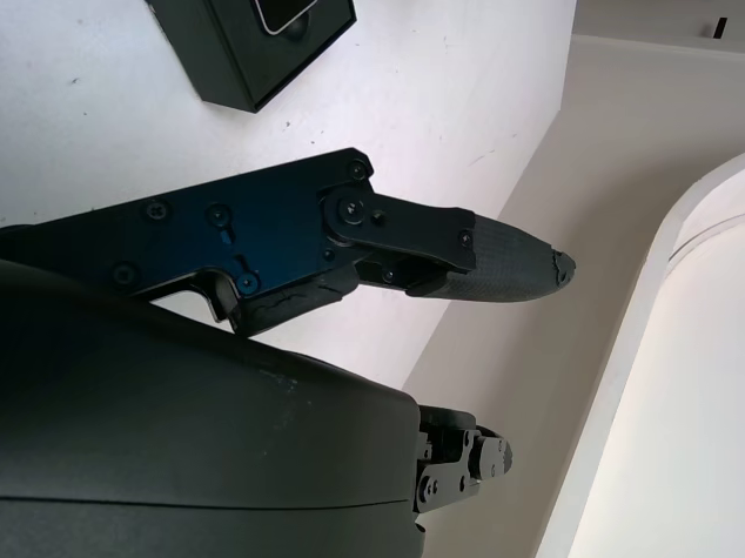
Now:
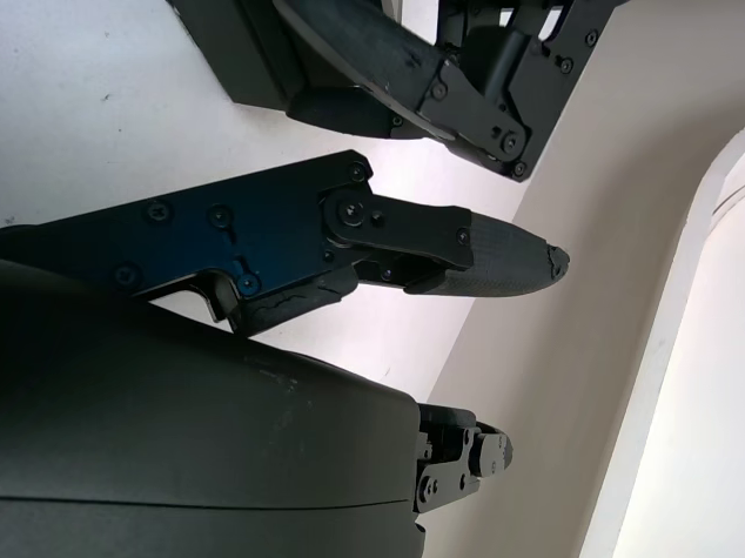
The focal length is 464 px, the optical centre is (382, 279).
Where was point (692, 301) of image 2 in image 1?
[650, 339]
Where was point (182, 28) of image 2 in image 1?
[157, 25]
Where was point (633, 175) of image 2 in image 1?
[600, 215]
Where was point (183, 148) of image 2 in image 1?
[149, 140]
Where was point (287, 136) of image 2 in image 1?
[254, 138]
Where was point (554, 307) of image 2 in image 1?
[518, 337]
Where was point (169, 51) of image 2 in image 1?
[143, 45]
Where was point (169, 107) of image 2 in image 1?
[138, 98]
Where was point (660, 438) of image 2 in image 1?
[615, 473]
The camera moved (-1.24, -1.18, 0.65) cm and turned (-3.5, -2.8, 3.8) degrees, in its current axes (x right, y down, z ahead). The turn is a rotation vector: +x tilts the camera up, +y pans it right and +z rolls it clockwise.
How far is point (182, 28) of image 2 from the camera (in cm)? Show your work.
Match in image 1: (157, 25)
Lens distortion: small
Without the rotation = (157, 25) rotated by (3.5, 2.8, -3.8) degrees = (160, 9)
Shift in x = 160 - 182 = -22 px
Pixels from centre = 160 - 382 = -222 px
Depth = (focal length · move right - pixels from centre · move ahead) / shift = (464 · (-1.24) - (-222) · 0.65) / (-22) = (-575.36 - (-144.3)) / (-22) = -431.06 / (-22) = 19.6 cm
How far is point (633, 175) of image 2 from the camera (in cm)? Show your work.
Match in image 1: (600, 215)
Lens distortion: small
Without the rotation = (600, 215) rotated by (3.5, 2.8, -3.8) degrees = (625, 168)
Shift in x = 625 - 633 = -8 px, too small to triangulate
Depth by eye ≈ 80.0 cm
